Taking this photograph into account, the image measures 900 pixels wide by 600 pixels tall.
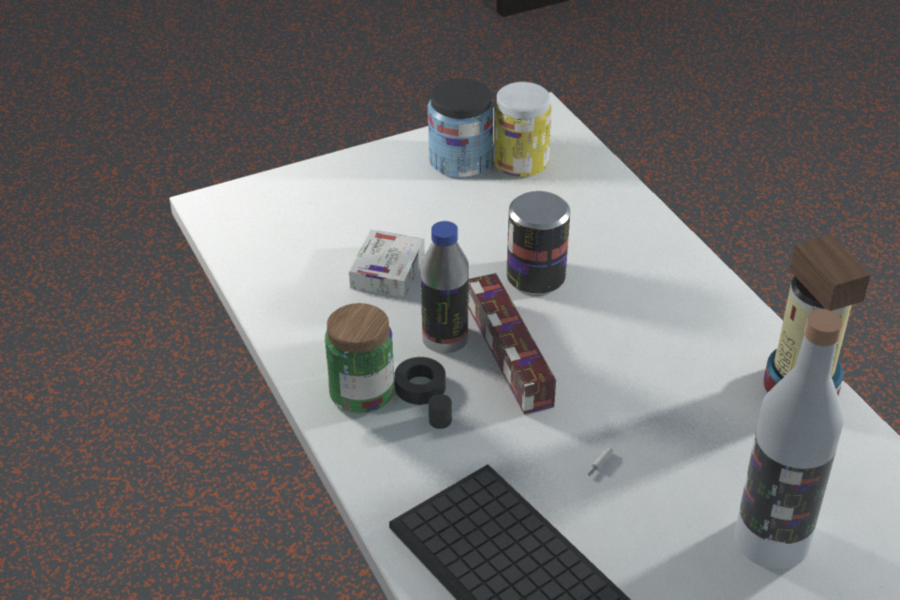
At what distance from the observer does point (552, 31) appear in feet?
11.383

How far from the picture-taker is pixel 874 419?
5.001 feet

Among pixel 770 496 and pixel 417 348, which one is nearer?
pixel 770 496

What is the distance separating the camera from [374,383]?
1500 millimetres

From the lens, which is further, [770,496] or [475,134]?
[475,134]

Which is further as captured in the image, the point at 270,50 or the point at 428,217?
the point at 270,50

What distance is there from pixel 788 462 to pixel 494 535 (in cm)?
30.5

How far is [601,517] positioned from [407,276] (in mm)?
414

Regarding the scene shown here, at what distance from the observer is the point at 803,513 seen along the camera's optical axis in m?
1.314

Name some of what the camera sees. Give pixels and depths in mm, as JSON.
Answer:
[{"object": "block", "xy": [830, 272], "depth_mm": 1416}, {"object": "bottle", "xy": [792, 453], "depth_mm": 1259}]

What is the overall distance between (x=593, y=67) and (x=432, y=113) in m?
1.598

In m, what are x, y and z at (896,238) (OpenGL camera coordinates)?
(0.927, 0.127, -2.834)

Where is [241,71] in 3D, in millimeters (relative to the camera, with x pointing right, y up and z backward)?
(-508, 556, -3326)

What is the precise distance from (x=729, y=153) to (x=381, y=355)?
5.830 ft

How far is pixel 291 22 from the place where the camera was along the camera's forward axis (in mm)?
3506

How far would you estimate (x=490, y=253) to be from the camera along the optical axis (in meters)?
1.745

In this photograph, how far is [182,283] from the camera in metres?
2.728

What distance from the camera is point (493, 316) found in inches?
62.49
